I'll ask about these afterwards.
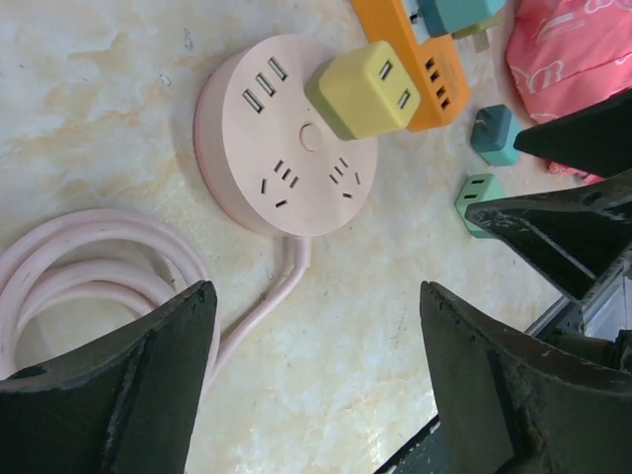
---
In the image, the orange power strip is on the right.
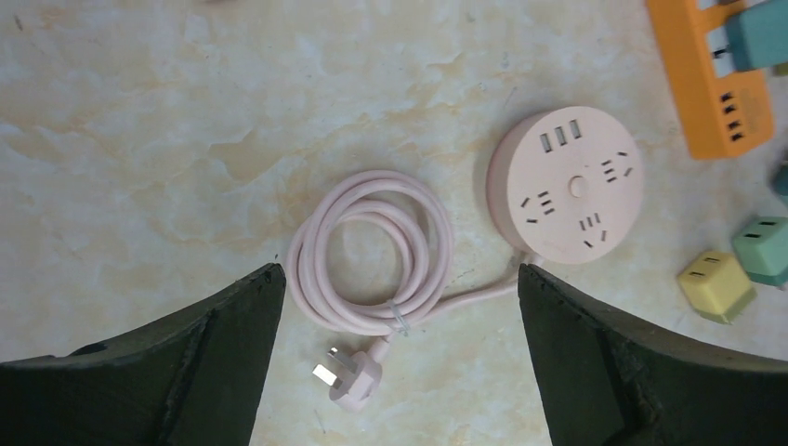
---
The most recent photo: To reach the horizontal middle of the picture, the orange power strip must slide left.
